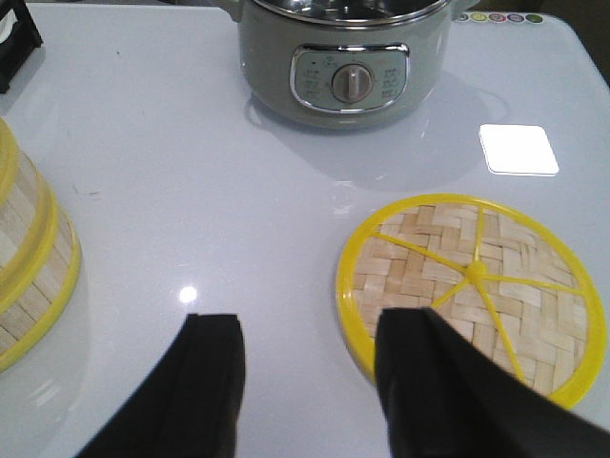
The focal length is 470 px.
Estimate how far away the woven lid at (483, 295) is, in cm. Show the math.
True span: about 21.8 cm
Edges: (339, 274), (602, 314)
Apparent span = sqrt((602 - 339)^2 + (314 - 274)^2) = 266 px
Distance = focal length * true span / apparent span = 470 * 21.8 / 266 = 38.5 cm
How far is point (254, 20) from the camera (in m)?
0.481
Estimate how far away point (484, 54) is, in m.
0.664
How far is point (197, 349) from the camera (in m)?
0.090
